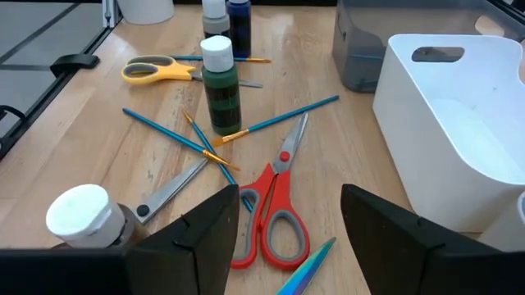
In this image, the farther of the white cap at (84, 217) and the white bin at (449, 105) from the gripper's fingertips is the white bin.
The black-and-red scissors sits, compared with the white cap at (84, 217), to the right in the photo.
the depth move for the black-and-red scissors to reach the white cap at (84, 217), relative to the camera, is closer
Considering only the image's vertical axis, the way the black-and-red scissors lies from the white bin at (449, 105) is down.
